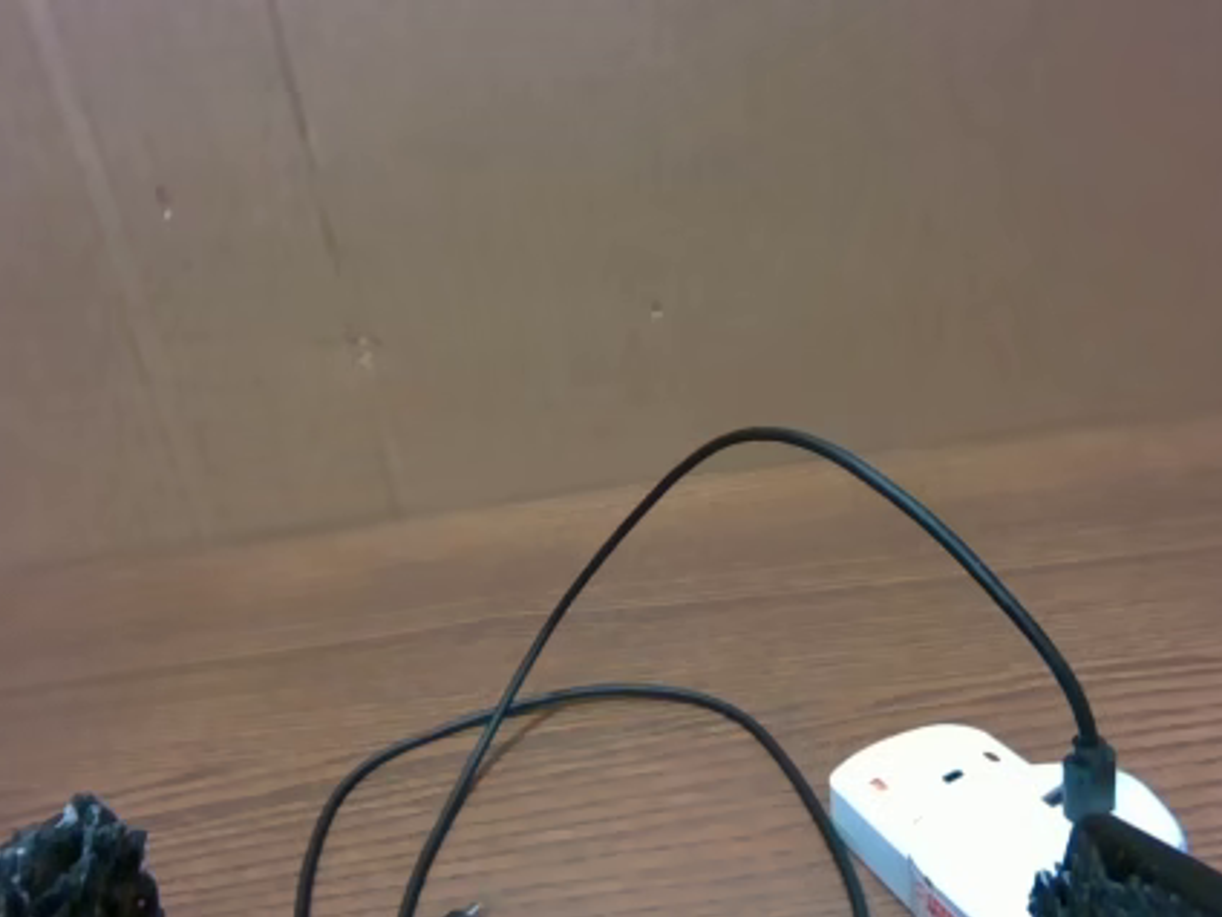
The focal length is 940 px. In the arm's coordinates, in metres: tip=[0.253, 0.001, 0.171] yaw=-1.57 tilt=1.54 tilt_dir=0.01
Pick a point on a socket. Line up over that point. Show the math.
Socket: at (961, 837)
Going straight down, the gripper lands: below the image
Offset right in the image ≈ 0.076 m
Offset up in the image ≈ 0.120 m
Image right, in the arm's axes = (cos(yaw), sin(yaw)) = (cos(-1.57), sin(-1.57)) = (0.001, -1.000)
Image up, in the arm's axes = (-sin(yaw), cos(yaw)) = (1.000, 0.001)
Move = offset right × image right + offset up × image up = 0.076 × (0.001, -1.000) + 0.120 × (1.000, 0.001) = (0.120, -0.076) m
New position = tip + move = (0.253, 0.001) + (0.120, -0.076) = (0.373, -0.075) m
Length of the move = √(0.120² + (-0.076)²) = 0.142 m
Lined up to begin with (within 0.02 m)? 0.142 ≥ 0.02, so no
